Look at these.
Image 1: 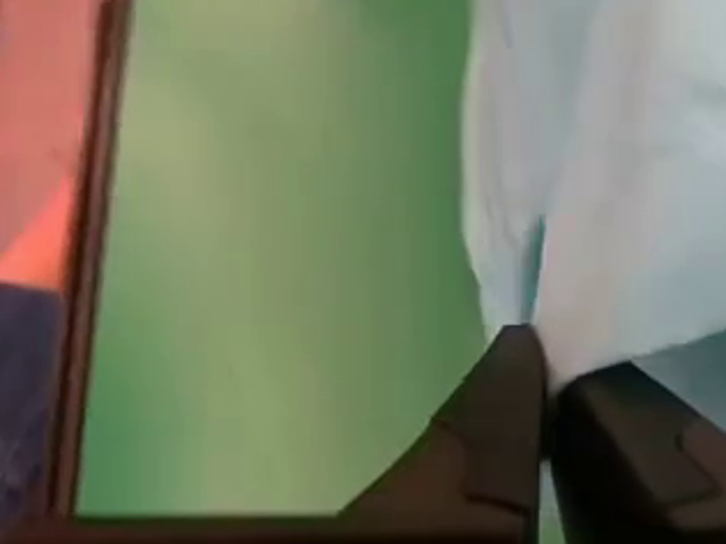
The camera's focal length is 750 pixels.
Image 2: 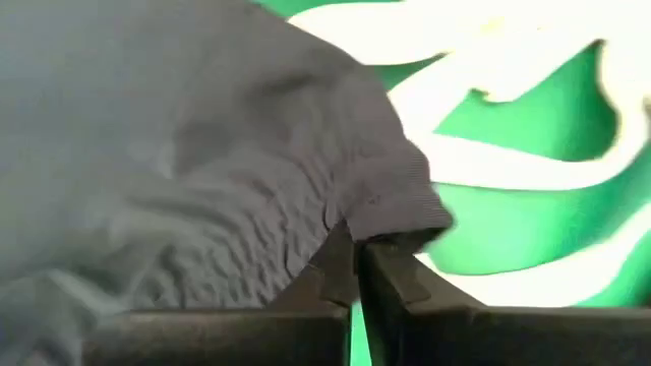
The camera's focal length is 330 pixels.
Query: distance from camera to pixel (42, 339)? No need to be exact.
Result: 17 cm
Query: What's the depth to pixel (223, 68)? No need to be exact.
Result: 17 cm
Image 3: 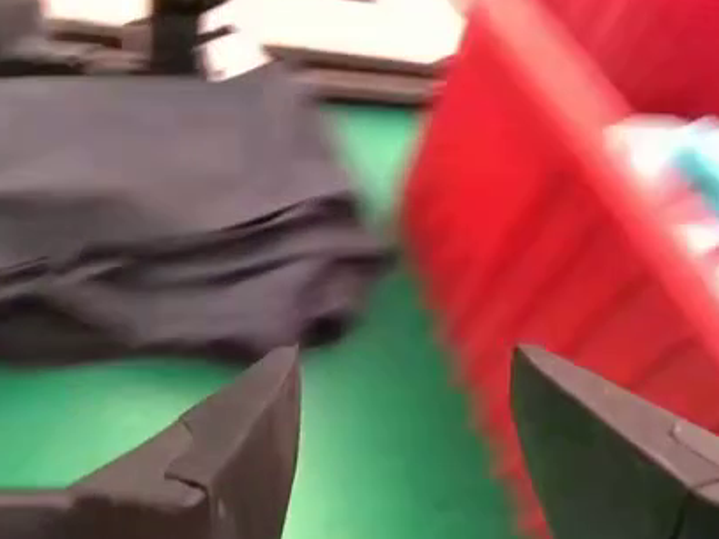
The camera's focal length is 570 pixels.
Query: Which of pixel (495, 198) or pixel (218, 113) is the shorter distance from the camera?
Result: Pixel (495, 198)
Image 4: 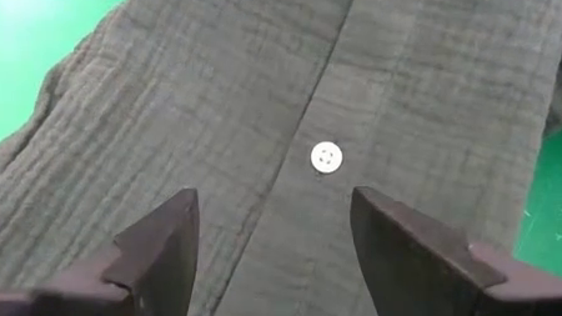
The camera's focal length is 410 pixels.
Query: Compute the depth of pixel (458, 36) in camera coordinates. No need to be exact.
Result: 16 cm
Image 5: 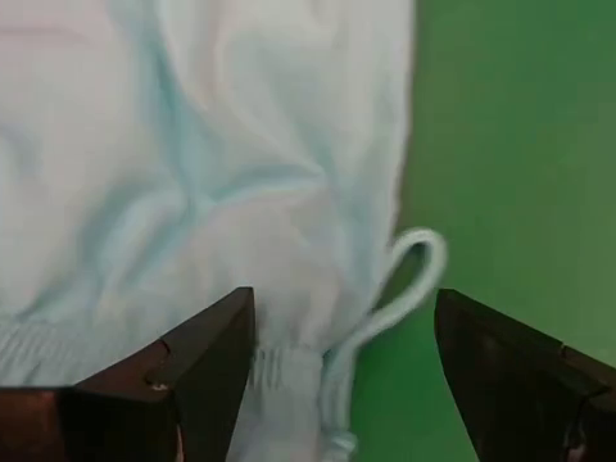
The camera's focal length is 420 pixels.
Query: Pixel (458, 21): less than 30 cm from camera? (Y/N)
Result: Y
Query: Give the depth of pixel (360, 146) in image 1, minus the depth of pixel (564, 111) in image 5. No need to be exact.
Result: 9 cm
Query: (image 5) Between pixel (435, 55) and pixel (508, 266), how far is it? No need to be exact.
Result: 9 cm
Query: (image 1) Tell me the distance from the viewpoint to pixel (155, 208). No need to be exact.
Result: 30 cm
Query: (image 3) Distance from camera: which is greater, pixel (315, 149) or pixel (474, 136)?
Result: Pixel (315, 149)
